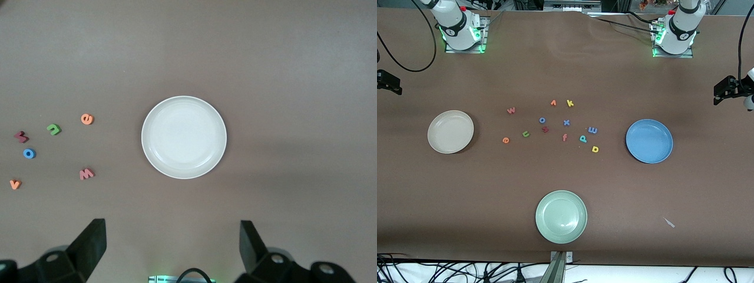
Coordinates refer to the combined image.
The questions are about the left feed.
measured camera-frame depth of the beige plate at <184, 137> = 550mm
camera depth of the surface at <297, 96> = 526mm
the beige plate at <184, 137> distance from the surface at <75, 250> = 444mm
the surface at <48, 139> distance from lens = 561mm
